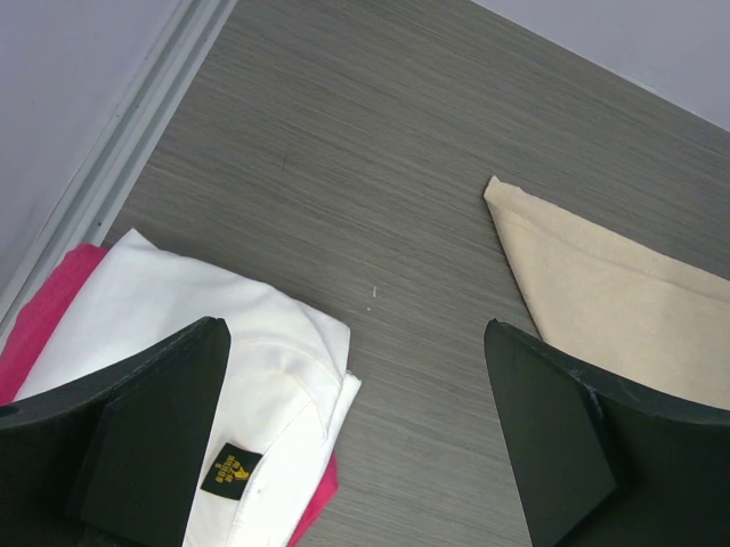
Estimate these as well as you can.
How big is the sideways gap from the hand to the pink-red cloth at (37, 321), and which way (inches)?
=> 9.7 inches left or so.
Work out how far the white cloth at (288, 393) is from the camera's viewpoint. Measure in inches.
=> Around 13.6 inches.
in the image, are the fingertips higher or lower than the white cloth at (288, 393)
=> The fingertips are higher in the image.
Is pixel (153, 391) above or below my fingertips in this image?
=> In the image, pixel (153, 391) is below the fingertips.
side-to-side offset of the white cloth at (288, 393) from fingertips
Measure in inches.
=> It comes to 2.2 inches left.
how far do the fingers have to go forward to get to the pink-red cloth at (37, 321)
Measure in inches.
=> That'd be 4.3 inches.
